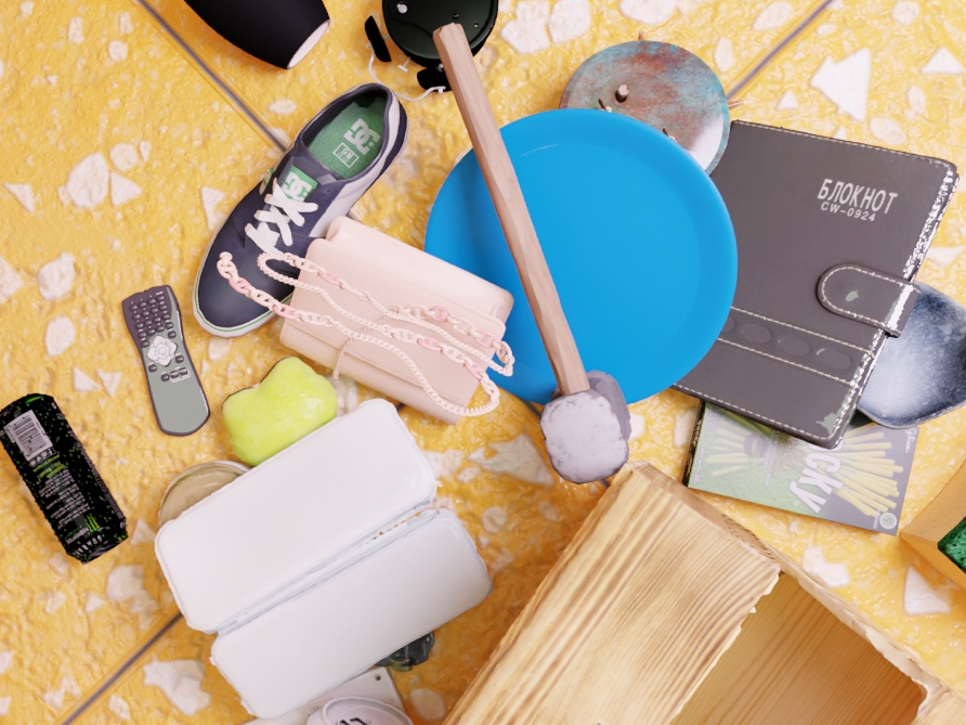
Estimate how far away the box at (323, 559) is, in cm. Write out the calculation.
Opposite edges: (187, 625), (435, 478)
Actual span ~ 20.9 cm
Span in the image = sqrt((435 - 187)**2 + (625 - 478)**2) = 288 px
Focal length ~ 990 px
Distance = focal length * actual span / span in the image = 990 * 20.9 / 288 = 71.8 cm
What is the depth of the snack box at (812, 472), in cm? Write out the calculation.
Opposite edges: (692, 439), (908, 481)
Actual span ~ 16.2 cm
Span in the image = sqrt((908 - 692)**2 + (481 - 439)**2) = 220 px
Distance = focal length * actual span / span in the image = 990 * 16.2 / 220 = 72.9 cm
